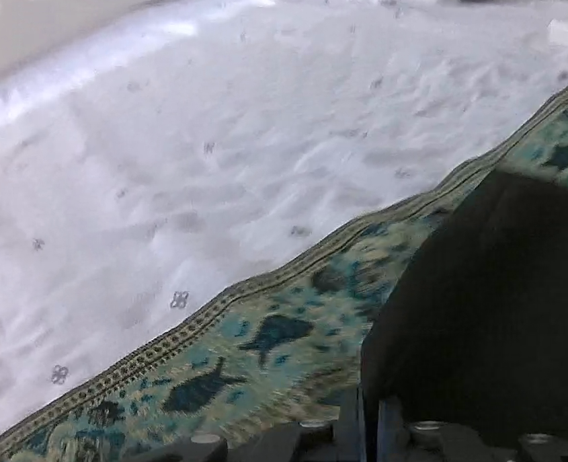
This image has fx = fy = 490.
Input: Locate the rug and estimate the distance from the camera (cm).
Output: (242, 361), 23 centimeters
